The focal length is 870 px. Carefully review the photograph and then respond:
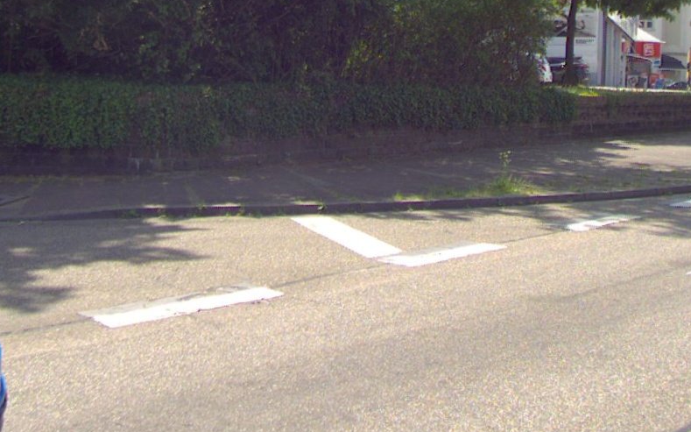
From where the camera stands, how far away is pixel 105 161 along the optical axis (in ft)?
43.2

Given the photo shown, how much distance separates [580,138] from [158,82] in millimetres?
12141

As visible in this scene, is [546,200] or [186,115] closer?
[546,200]

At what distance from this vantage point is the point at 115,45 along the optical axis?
49.3 feet

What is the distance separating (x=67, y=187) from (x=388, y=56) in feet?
24.5

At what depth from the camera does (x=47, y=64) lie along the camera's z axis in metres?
13.5

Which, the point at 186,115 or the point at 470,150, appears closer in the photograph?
the point at 186,115

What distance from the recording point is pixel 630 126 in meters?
24.4

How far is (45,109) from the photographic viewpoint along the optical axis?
12.9 m

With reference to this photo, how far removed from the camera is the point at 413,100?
1734 centimetres

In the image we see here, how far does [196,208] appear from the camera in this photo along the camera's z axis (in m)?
10.5

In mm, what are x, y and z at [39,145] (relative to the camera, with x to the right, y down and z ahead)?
(-4668, -1008, 12959)

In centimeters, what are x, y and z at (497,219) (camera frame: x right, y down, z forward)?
(175, 2, 1038)

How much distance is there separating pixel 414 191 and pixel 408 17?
6437 millimetres

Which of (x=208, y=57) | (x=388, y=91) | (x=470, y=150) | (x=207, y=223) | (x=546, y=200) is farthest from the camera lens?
(x=470, y=150)

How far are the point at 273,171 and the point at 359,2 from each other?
13.8 ft

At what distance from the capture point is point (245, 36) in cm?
1417

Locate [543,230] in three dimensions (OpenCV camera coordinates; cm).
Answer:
(213, 13, 971)

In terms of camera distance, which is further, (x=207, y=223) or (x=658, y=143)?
(x=658, y=143)

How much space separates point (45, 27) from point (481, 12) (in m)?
9.08

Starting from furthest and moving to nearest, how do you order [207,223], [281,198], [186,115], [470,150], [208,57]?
[470,150] → [208,57] → [186,115] → [281,198] → [207,223]

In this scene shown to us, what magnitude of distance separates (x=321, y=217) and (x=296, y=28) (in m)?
7.06

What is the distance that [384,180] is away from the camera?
1317 cm
